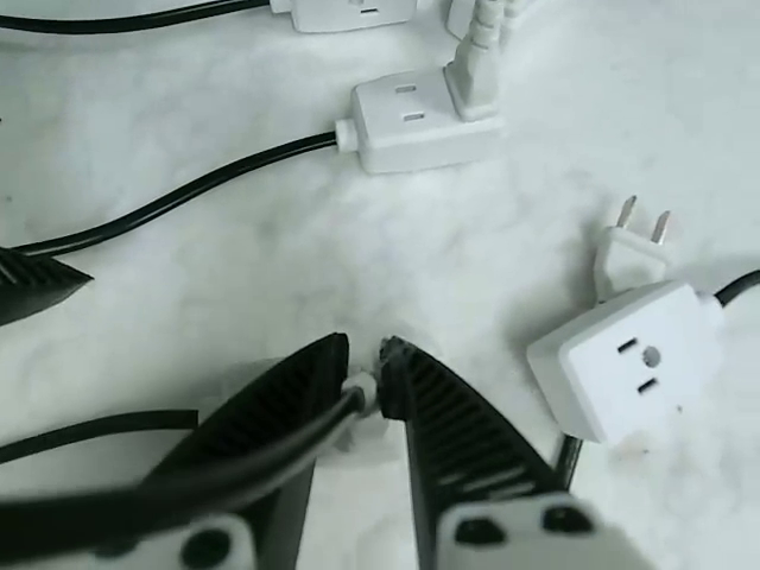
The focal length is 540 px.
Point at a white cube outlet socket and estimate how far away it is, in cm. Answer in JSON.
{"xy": [628, 358], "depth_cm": 14.8}
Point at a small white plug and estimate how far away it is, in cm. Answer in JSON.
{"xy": [359, 393], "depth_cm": 12.1}
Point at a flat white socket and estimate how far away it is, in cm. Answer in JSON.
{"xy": [416, 119], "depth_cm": 17.7}
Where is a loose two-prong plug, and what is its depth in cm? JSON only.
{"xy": [629, 248], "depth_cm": 17.6}
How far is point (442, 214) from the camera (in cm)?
18.9
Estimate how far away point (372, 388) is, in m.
0.123
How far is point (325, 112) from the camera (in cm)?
20.7
